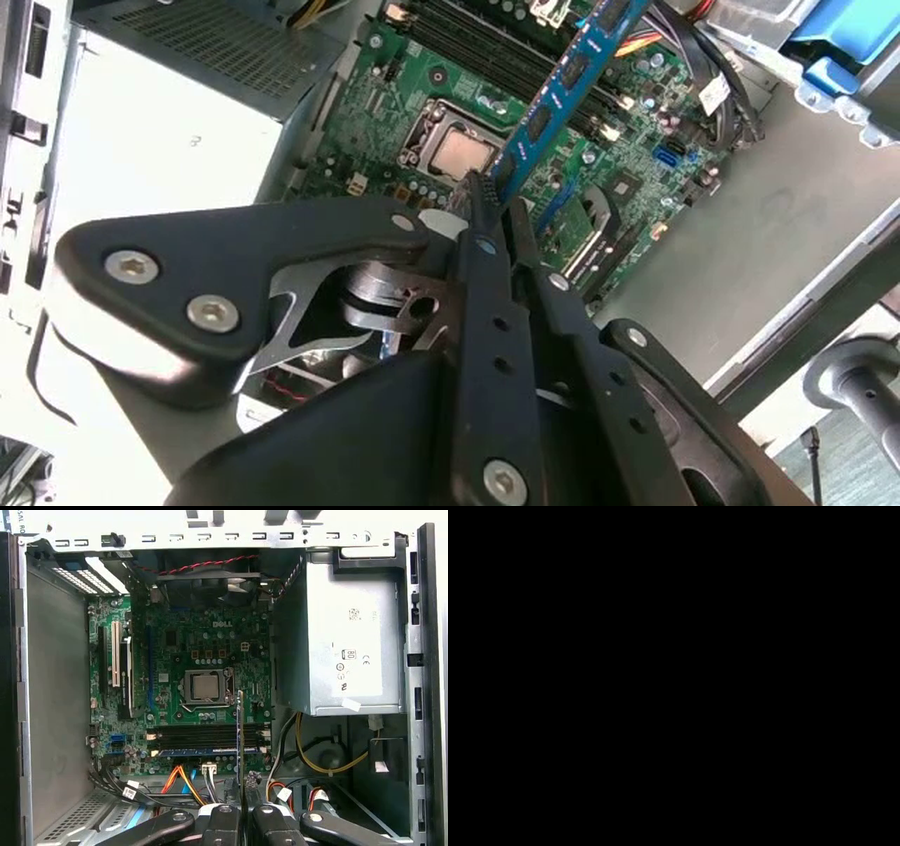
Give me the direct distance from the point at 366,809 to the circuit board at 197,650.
About 27.2 cm.

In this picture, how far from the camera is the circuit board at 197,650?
About 37.2 cm.

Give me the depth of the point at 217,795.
About 33.3 cm.

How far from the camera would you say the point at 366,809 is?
About 29.7 cm.

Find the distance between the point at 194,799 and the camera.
About 32.8 cm.

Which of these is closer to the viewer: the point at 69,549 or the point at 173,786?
The point at 69,549.

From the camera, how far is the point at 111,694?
About 37.2 cm.

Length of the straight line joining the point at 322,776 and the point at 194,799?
About 18.1 cm.

